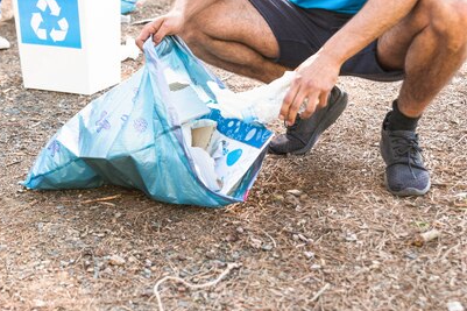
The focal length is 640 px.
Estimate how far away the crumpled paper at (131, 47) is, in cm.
345.5
